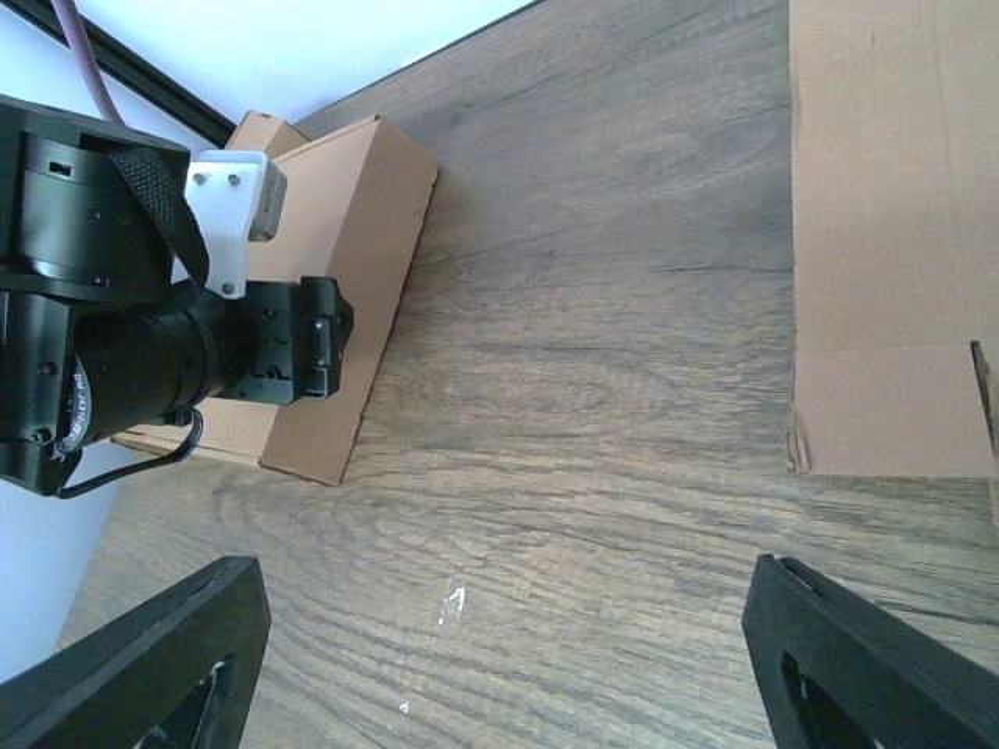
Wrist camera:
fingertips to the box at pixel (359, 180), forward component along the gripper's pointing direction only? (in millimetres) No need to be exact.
~372 mm
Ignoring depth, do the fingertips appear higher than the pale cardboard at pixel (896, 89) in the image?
no
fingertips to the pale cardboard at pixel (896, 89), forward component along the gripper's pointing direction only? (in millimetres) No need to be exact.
~219 mm
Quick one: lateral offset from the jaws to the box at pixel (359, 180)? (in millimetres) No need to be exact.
left: 103 mm
